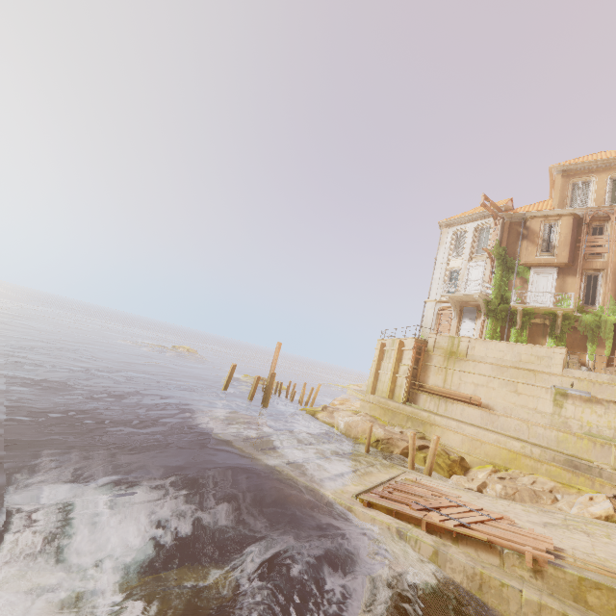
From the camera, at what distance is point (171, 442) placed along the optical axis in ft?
48.0

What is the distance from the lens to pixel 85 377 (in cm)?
2267

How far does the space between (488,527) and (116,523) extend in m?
10.3

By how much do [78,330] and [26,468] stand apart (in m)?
55.4

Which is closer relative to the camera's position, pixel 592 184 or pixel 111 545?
pixel 111 545

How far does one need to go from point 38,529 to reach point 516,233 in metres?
32.3

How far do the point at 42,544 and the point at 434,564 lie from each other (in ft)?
30.6

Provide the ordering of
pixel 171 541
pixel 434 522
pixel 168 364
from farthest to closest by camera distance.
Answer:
1. pixel 168 364
2. pixel 434 522
3. pixel 171 541

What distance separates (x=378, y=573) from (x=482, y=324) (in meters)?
21.4

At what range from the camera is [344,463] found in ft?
48.5

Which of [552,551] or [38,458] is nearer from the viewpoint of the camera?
[552,551]

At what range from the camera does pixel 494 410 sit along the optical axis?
1903 cm

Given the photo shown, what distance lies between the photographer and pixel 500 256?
1015 inches

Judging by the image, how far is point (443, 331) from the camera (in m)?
28.4

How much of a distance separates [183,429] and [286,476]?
309 inches

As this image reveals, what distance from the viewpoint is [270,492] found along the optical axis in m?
11.4

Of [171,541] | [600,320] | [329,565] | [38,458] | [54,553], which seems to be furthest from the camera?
[600,320]

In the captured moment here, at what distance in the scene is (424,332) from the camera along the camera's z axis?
29.5 metres

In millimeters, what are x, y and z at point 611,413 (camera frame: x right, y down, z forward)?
(15321, 5317, 15539)

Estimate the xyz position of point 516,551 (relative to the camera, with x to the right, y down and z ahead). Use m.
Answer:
(5.39, 6.29, 7.97)

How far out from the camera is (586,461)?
50.2 ft

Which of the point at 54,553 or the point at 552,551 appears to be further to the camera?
the point at 552,551

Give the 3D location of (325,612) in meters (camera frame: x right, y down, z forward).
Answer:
(0.38, 6.58, 6.65)
